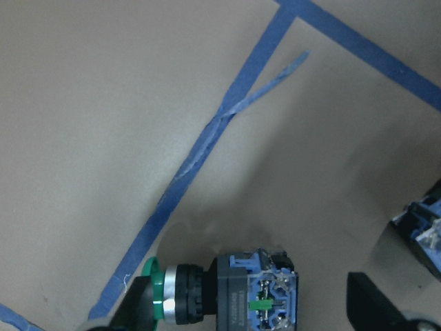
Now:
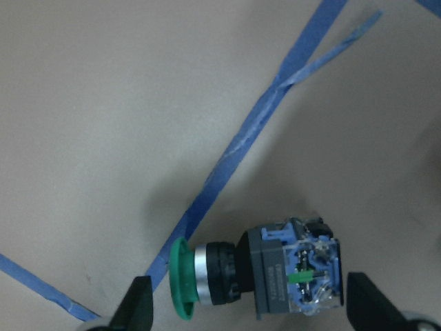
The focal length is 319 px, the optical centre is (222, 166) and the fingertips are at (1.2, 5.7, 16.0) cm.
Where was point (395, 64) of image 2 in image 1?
[323, 97]
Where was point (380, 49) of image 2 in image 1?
[309, 84]
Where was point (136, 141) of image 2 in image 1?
[92, 165]
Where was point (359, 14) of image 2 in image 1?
[289, 53]
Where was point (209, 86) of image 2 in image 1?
[160, 115]
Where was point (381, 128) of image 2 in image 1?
[314, 153]
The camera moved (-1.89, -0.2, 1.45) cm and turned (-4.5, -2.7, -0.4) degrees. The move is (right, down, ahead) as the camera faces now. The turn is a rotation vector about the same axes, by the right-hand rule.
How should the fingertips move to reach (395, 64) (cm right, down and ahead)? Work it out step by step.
Same point in image 1: (323, 97)
Lens distortion: small
Corrected for the turn = (323, 97) rotated by (4.5, 2.7, 0.4) degrees = (343, 70)
Parallax in x = 343 - 395 = -52 px
Pixels from centre = 343 - 222 = 121 px
Depth = (focal length * move right - pixels from centre * move ahead) / parallax = (319 * (-1.89) - 121 * 1.45) / (-52) = (-602.91 - 175.45) / (-52) = -778.36 / (-52) = 15.0 cm
Right of the camera = (x - centre x) * depth / focal length = (395 - 222) * 15.0 / 319 = 8.1 cm
Down from the camera = (y - centre y) * depth / focal length = (64 - 166) * 15.0 / 319 = -4.8 cm
Offset = (right, down, depth) - fingertips = (8.1, -4.8, 15.0) - (1.2, 5.7, 16.0) = (6.9, -10.5, -1.0) cm
Would closing now pinch that exact spot? no
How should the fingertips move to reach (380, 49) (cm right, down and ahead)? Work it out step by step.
Same point in image 1: (309, 84)
Lens distortion: small
Corrected for the turn = (309, 84) rotated by (4.5, 2.7, 0.4) degrees = (328, 56)
Parallax in x = 328 - 380 = -52 px
Pixels from centre = 328 - 222 = 106 px
Depth = (focal length * move right - pixels from centre * move ahead) / parallax = (319 * (-1.89) - 106 * 1.45) / (-52) = (-602.91 - 153.7) / (-52) = -756.61 / (-52) = 14.6 cm
Right of the camera = (x - centre x) * depth / focal length = (380 - 222) * 14.6 / 319 = 7.2 cm
Down from the camera = (y - centre y) * depth / focal length = (49 - 166) * 14.6 / 319 = -5.4 cm
Offset = (right, down, depth) - fingertips = (7.2, -5.4, 14.6) - (1.2, 5.7, 16.0) = (6.0, -11.1, -1.4) cm
Would closing now pinch that exact spot? no
